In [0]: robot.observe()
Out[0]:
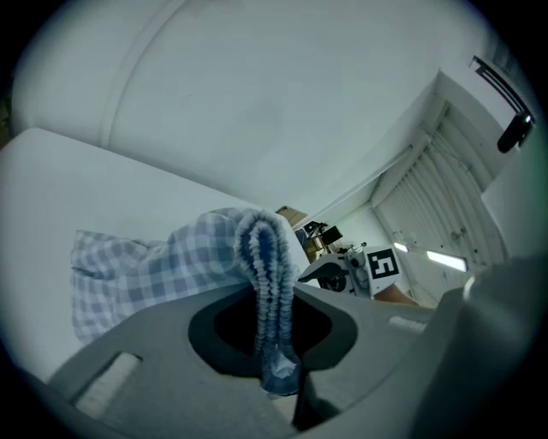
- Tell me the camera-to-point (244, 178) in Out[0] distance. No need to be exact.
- Roughly 58 centimeters.
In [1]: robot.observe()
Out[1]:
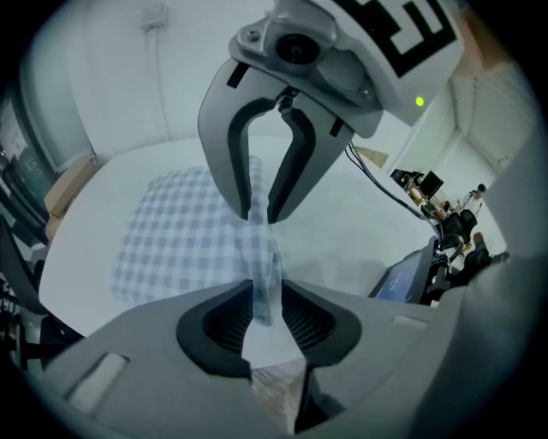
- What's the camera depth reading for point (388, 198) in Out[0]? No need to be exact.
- Roughly 293 centimeters.
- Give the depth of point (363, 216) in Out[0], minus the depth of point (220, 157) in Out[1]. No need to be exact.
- 388 centimeters.
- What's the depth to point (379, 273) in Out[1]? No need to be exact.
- Roughly 17 centimeters.
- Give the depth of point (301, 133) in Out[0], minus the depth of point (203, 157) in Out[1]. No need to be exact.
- 17 centimeters.
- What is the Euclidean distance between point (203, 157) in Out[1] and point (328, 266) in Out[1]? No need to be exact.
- Roughly 38 centimeters.
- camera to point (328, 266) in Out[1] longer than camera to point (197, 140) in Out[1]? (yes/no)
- No.
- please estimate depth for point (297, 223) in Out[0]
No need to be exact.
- Roughly 167 centimeters.
